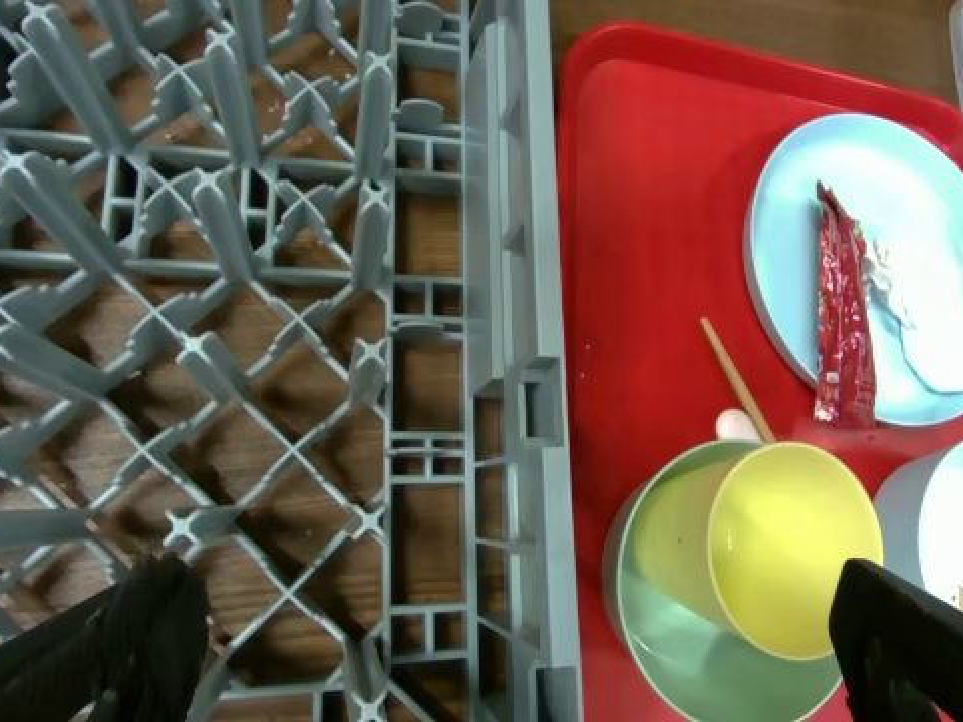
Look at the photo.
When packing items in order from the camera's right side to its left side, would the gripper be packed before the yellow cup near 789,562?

No

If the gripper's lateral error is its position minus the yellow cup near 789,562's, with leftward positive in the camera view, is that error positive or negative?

Positive

